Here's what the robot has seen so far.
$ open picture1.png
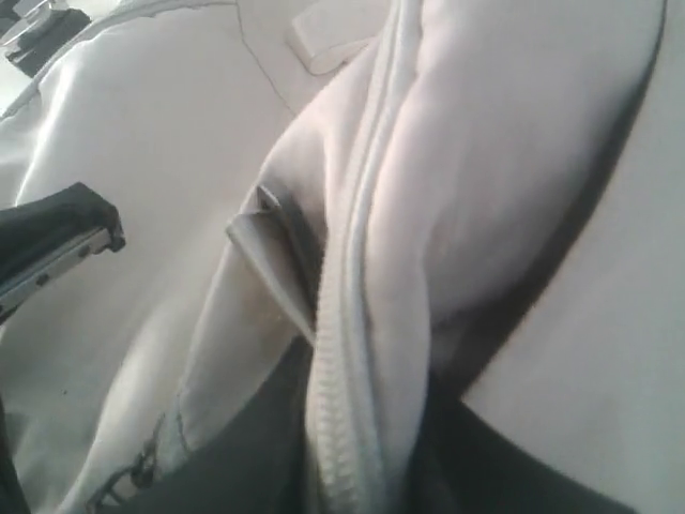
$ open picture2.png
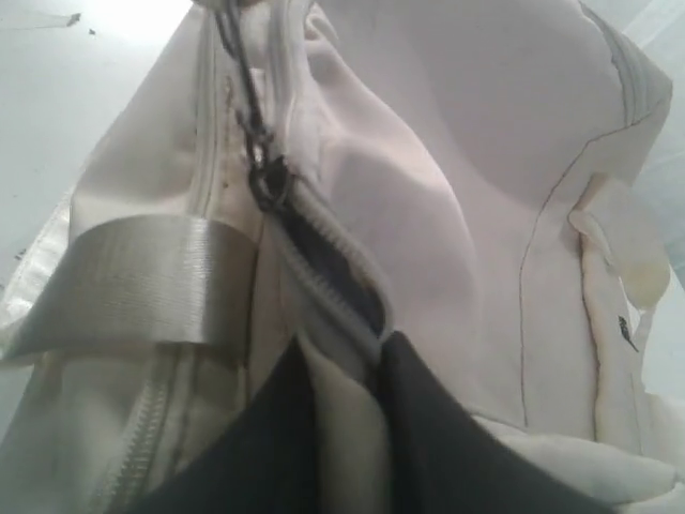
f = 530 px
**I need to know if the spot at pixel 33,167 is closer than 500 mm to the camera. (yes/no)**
Yes

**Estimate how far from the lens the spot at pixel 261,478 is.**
The depth at the spot at pixel 261,478 is 67 mm.

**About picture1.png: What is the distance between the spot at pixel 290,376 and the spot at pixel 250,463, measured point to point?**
Straight-line distance, the spot at pixel 290,376 to the spot at pixel 250,463: 26 mm.

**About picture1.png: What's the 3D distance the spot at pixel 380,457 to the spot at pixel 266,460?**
The distance separating the spot at pixel 380,457 and the spot at pixel 266,460 is roughly 17 mm.

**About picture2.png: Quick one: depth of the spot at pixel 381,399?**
The z-distance from the camera to the spot at pixel 381,399 is 99 mm.

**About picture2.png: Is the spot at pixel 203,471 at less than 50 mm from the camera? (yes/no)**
No

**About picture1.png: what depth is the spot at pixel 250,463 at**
Relative to the camera, the spot at pixel 250,463 sits at a depth of 71 mm.

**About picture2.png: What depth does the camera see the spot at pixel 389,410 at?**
The depth at the spot at pixel 389,410 is 93 mm.

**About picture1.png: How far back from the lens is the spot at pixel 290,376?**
Measured from the camera, the spot at pixel 290,376 is 97 mm away.

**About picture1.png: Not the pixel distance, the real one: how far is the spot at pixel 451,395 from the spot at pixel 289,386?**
The real-world distance between the spot at pixel 451,395 and the spot at pixel 289,386 is approximately 28 mm.

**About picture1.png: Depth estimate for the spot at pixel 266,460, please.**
The estimated depth of the spot at pixel 266,460 from the camera is 71 mm.

